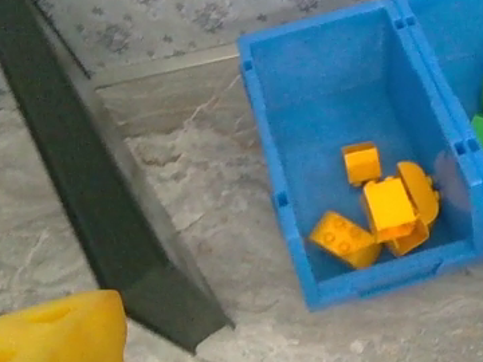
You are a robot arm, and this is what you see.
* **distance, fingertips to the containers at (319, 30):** 16 inches
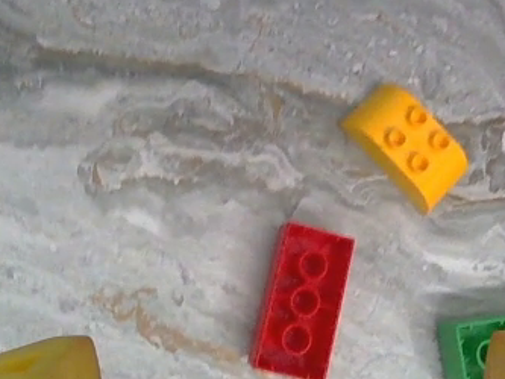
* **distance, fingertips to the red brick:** 7 inches
